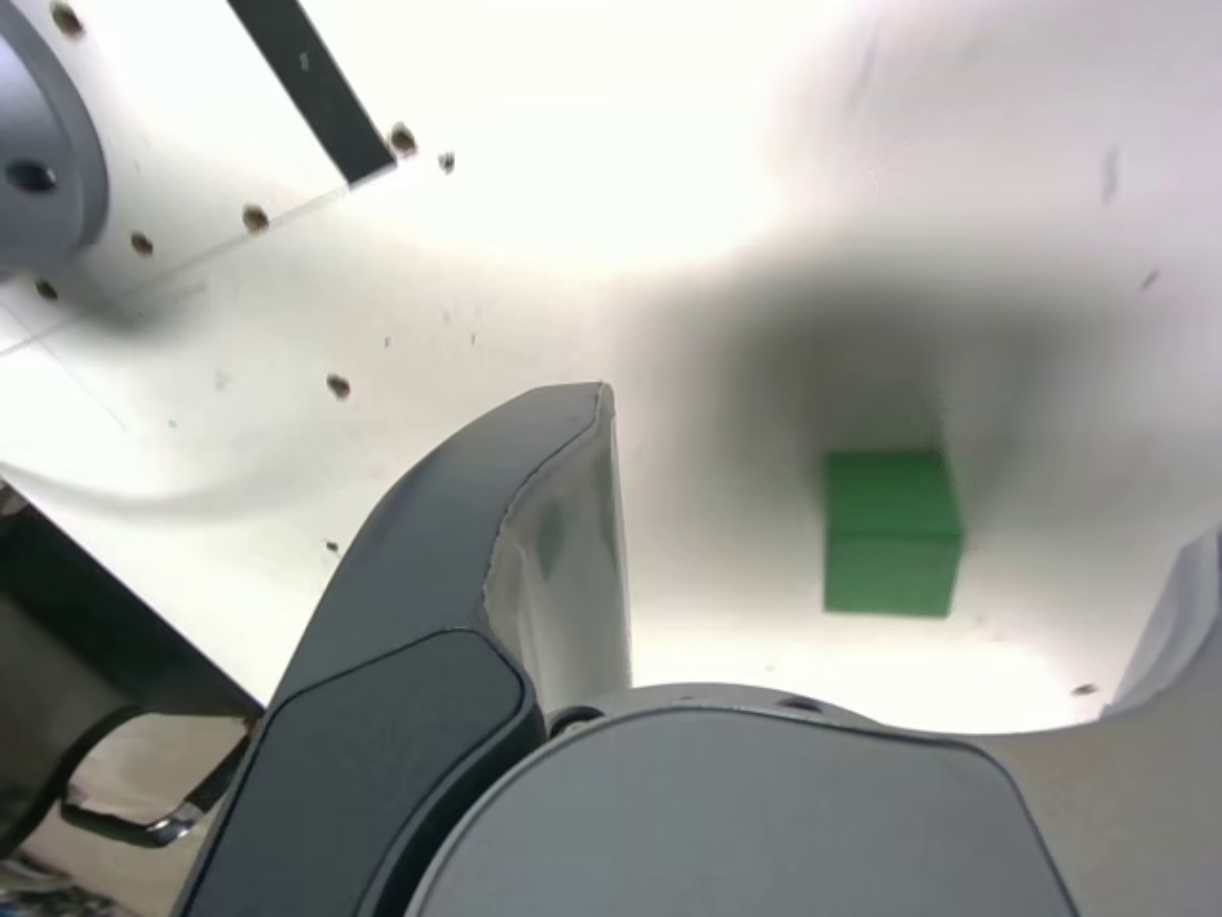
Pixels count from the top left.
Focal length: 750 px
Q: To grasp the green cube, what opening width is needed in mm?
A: 41
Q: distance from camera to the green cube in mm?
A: 236
